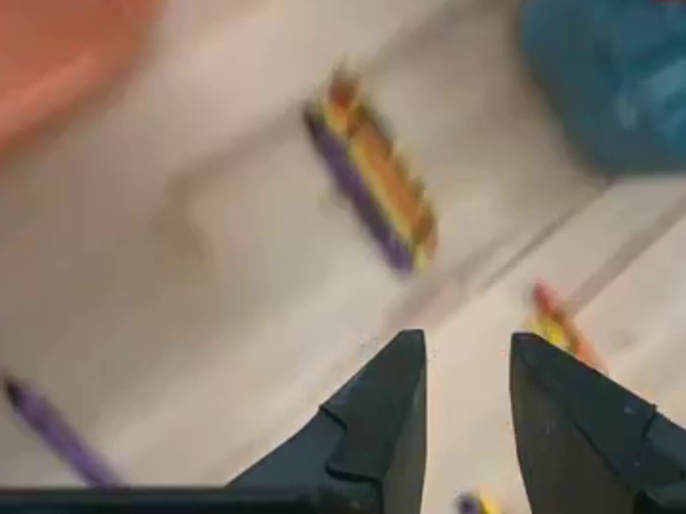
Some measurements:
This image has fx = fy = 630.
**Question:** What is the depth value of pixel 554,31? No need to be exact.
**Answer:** That's 12 inches.

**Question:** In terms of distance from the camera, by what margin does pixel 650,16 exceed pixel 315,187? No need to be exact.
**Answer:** Close to 2 inches.

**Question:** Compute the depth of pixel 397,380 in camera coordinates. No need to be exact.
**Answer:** Maybe 3 inches.

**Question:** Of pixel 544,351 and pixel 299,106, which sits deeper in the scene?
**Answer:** Pixel 299,106 is deeper.

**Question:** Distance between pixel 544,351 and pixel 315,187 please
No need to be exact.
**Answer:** I'd say 9 inches.

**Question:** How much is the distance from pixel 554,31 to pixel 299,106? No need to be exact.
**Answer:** roughly 5 inches

